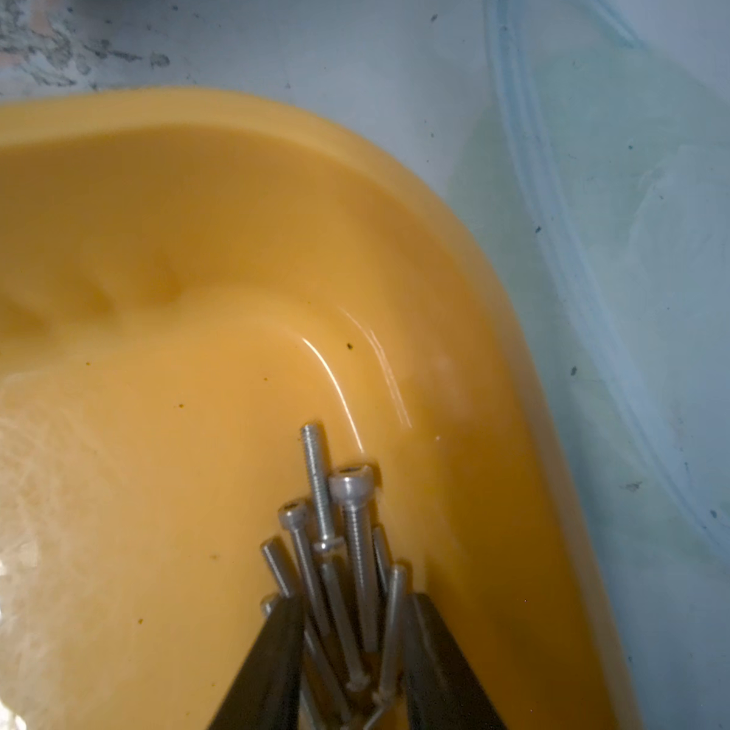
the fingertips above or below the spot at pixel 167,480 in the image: below
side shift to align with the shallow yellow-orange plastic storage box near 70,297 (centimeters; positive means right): -6.5
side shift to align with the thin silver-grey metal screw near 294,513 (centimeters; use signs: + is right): -1.4
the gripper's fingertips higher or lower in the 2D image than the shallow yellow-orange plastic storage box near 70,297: lower
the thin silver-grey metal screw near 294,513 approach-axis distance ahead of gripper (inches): 0.9
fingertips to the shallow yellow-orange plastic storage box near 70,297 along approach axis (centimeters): 3.2
